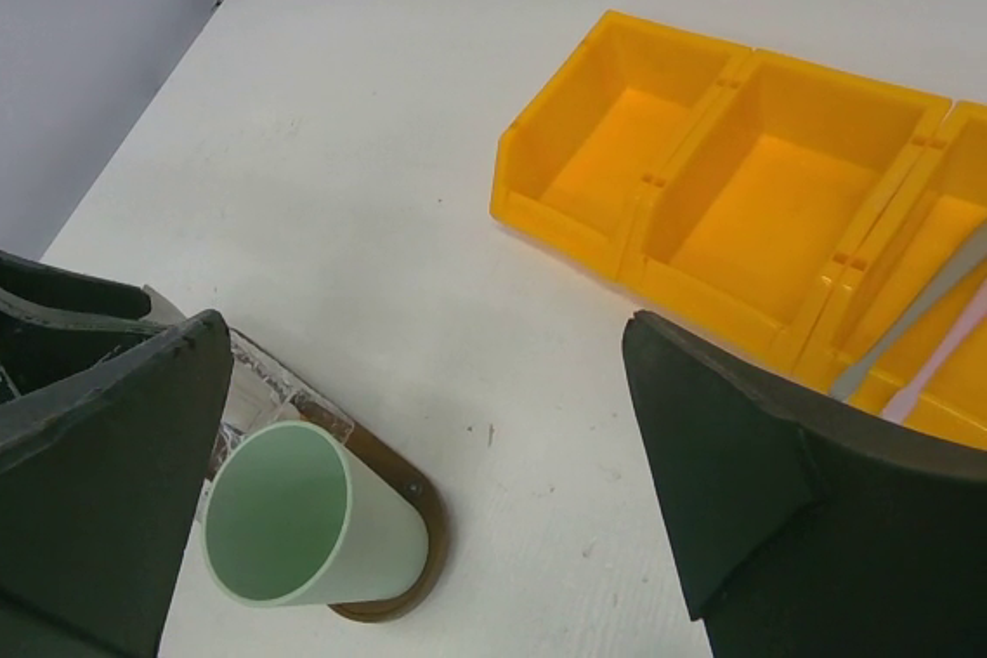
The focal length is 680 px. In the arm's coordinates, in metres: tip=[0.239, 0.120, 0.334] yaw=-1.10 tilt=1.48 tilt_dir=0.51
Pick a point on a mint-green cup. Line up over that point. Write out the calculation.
Mint-green cup: at (306, 528)
Where the gripper would land: (637, 555)
Error right in the picture ≈ -0.182 m
Error up in the picture ≈ 0.015 m
Picture right, in the arm's axes = (cos(yaw), sin(yaw)) = (cos(-1.10), sin(-1.10)) = (0.454, -0.891)
Picture up, in the arm's axes = (-sin(yaw), cos(yaw)) = (0.891, 0.454)
Move = error right × picture right + error up × picture up = -0.182 × (0.454, -0.891) + 0.015 × (0.891, 0.454) = (-0.069, 0.169) m
Goal = tip + move = (0.239, 0.120) + (-0.069, 0.169) = (0.170, 0.289) m
Distance to move = √((-0.069)² + 0.169²) = 0.183 m
Lined up before moving (within 0.02 m)? 0.183 ≥ 0.02, so no
